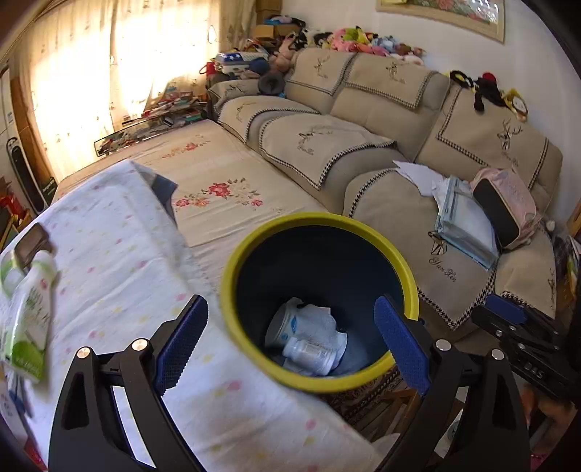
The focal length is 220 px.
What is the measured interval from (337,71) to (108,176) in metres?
1.66

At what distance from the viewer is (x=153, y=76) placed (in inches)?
63.09

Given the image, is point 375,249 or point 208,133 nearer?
point 375,249

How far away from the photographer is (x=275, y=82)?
1.65m

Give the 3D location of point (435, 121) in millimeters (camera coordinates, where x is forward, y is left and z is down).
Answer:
(917, -814, -655)

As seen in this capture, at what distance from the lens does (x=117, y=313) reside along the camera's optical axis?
150 mm

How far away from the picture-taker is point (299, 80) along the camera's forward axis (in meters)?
1.56

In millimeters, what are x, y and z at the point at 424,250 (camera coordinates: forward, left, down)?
(629, -439, 36)

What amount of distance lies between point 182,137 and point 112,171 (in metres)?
1.74

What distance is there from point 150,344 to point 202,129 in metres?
2.14

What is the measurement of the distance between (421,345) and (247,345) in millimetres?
163

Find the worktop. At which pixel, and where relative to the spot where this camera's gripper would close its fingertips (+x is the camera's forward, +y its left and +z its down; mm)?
(120, 276), offset (45, 169, 3)

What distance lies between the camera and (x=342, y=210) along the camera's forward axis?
36.86 inches

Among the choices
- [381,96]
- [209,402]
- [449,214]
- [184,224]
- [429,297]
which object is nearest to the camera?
[209,402]

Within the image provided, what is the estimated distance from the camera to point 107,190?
0.25m

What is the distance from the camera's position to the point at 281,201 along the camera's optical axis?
108.4cm

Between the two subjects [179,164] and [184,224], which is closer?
[184,224]

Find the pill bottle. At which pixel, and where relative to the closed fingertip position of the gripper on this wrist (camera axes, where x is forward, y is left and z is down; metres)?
[309, 354], offset (0.220, -0.036, 0.165)

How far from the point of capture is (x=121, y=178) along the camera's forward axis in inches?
10.62

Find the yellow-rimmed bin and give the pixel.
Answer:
(254,359)
